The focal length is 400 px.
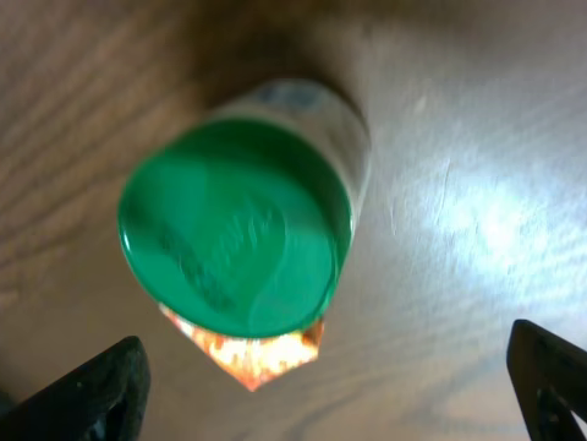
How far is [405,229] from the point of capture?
0.612ft

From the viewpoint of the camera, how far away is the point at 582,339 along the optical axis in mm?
187

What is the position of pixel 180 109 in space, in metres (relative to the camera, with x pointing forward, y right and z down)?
(0.190, -0.053, -0.052)

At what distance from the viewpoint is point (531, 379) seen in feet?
0.269

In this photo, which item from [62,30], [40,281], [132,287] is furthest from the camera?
[40,281]

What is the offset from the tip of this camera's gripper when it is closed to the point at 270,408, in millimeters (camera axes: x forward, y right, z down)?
(182, -21, 96)

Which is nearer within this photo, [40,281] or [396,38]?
[396,38]

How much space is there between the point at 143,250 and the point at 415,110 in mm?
117

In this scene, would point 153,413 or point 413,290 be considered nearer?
point 413,290

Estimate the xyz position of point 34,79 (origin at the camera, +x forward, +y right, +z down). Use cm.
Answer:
(20.5, -12.9, -7.1)

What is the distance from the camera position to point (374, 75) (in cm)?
15.9

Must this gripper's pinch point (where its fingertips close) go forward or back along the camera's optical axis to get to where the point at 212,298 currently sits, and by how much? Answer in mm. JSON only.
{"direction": "forward", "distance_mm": 22}

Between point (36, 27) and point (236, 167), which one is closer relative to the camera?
point (236, 167)

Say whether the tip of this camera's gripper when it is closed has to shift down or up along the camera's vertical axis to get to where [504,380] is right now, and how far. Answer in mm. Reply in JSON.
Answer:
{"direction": "down", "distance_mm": 54}

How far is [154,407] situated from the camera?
0.314 m

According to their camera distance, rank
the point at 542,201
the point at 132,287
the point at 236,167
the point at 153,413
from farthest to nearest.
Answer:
the point at 153,413
the point at 132,287
the point at 542,201
the point at 236,167

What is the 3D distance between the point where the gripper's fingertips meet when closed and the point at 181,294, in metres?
0.047

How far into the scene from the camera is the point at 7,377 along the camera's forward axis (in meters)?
0.351

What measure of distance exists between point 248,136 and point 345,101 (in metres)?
0.077

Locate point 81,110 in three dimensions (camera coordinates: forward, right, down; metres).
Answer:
(0.206, -0.107, -0.055)

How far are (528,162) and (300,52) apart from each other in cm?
10.5

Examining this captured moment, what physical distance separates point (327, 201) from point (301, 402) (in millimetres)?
204

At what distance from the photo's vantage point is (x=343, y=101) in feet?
0.539

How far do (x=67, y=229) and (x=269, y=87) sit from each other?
165 mm

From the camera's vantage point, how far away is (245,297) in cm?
11.5

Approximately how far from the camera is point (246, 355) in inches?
8.42

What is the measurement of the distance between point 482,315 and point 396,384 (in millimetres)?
71
